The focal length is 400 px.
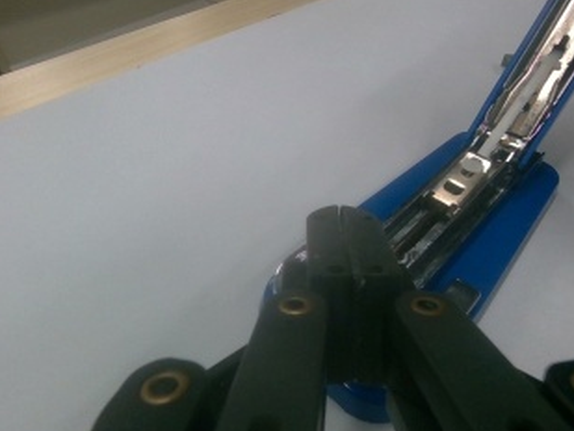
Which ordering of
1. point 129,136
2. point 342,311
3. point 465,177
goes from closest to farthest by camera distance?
point 342,311 → point 465,177 → point 129,136

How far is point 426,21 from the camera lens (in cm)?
29.4

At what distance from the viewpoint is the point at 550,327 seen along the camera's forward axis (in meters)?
0.129

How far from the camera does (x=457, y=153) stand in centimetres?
14.4

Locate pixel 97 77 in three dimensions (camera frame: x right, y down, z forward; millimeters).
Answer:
(-135, -99, 291)

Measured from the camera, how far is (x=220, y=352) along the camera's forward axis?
127 millimetres

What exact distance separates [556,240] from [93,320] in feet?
0.565

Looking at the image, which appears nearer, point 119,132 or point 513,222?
point 513,222

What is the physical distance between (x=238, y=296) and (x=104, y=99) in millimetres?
153

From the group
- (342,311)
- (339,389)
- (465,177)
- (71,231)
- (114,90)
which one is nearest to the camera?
(342,311)

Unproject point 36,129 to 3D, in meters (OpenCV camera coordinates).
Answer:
(-0.129, -0.044, 0.210)

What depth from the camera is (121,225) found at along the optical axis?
0.538 ft

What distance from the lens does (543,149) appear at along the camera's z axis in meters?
0.191

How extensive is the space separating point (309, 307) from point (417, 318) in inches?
0.74

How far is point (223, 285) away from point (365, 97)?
13.9cm

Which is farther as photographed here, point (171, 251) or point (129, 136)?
point (129, 136)

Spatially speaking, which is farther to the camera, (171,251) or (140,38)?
(140,38)

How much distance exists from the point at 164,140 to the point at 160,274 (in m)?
0.081

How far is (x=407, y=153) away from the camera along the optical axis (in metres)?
0.192

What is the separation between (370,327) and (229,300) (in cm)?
7.0

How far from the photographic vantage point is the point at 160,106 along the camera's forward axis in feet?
0.728

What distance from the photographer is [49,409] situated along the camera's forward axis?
0.381 feet

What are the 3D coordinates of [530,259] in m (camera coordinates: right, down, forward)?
(0.091, 0.016, 0.148)
